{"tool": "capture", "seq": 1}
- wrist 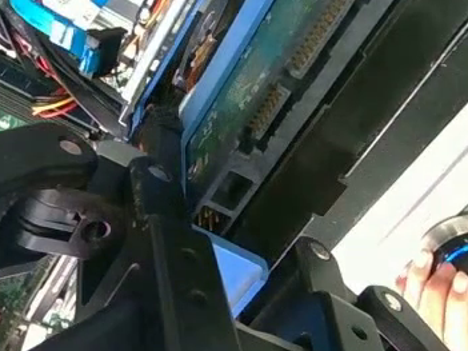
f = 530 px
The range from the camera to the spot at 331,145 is 4.7 inches.
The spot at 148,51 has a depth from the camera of 8.1 inches.
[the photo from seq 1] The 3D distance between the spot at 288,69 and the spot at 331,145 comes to 0.8 inches.
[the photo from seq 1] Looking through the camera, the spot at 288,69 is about 4.5 inches away.
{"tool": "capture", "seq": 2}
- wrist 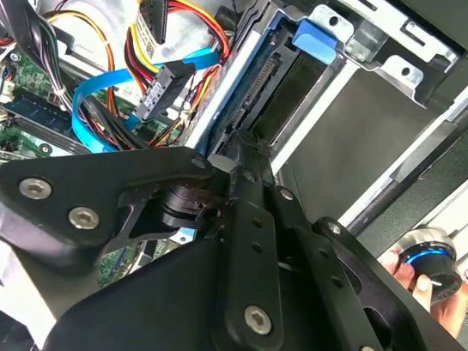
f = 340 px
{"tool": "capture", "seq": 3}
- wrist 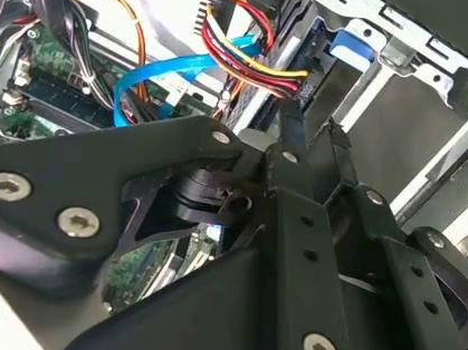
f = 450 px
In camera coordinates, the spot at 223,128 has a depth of 4.6 inches.
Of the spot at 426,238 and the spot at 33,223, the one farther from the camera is the spot at 426,238.
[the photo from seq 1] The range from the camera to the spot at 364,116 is 4.6 inches.
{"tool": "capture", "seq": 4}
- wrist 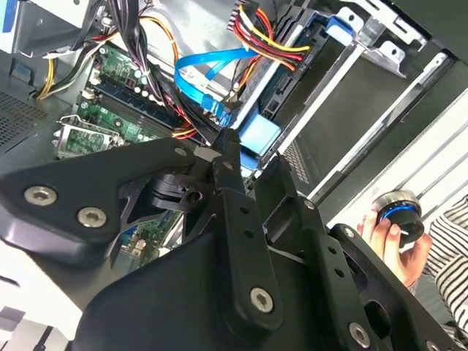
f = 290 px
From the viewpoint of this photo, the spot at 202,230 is 4.0 inches away.
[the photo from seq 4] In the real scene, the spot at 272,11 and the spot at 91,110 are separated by 9.3 inches, point to point.
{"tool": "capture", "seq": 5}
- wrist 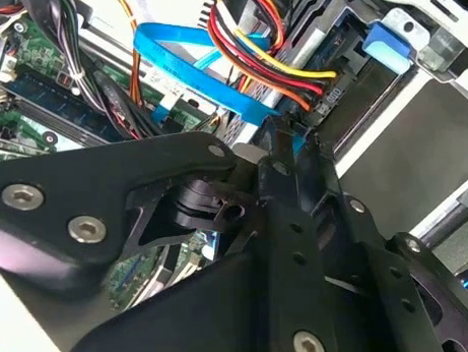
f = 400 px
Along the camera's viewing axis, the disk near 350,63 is 5.5 inches out.
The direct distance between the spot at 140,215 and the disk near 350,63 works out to 3.7 inches.
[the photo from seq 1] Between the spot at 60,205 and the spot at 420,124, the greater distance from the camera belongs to the spot at 420,124.
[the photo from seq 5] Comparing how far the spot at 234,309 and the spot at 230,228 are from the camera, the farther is the spot at 230,228.
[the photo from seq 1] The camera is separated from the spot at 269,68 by 4.5 inches.
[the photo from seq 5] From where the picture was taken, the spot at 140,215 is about 3.6 inches away.
